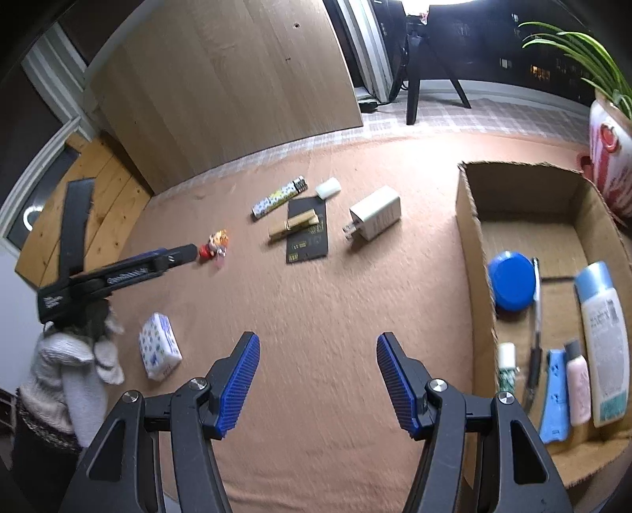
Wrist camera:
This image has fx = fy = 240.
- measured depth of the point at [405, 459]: 14.0 centimetres
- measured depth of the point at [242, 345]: 10.1 centimetres
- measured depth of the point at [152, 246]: 40.9 centimetres
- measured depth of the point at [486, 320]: 12.9 centimetres
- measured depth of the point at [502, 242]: 18.4 centimetres
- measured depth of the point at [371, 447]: 15.4 centimetres
